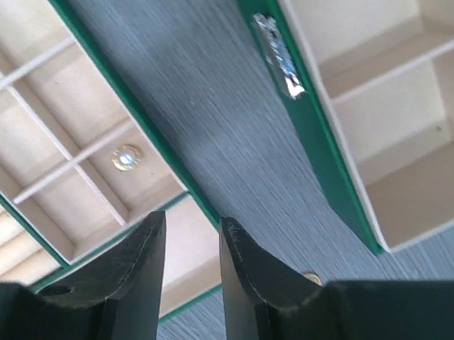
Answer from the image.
Tell me the width of the small round sparkly stud at [126, 158] in the real world. 1.5 cm.
